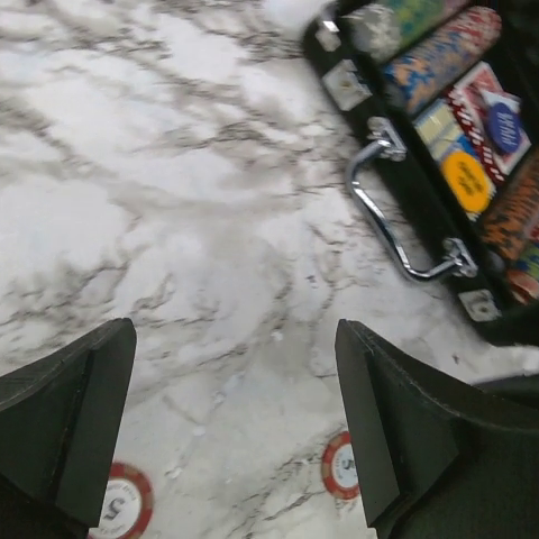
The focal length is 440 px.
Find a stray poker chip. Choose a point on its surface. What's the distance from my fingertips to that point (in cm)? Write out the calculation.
Where the fingertips would meet: pixel (234, 330), depth ≈ 14.9 cm
Stray poker chip: pixel (338, 472), depth ≈ 27.5 cm
Ahead = object depth - fingertip depth = 27.5 - 14.9 = 12.6 cm
Right of the fingertips ≈ 6.0 cm
Down from the fingertips ≈ 10.5 cm
Straight-line distance = √(ahead² + right² + down²) = √(12.6² + 6.0² + 10.5²) = 17.5 cm
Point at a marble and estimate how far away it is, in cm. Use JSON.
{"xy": [109, 160], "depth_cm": 23.4}
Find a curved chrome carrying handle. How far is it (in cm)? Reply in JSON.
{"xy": [386, 146], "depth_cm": 30.4}
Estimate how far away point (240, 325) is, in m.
0.258
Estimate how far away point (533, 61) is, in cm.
41.1
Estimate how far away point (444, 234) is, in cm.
32.8
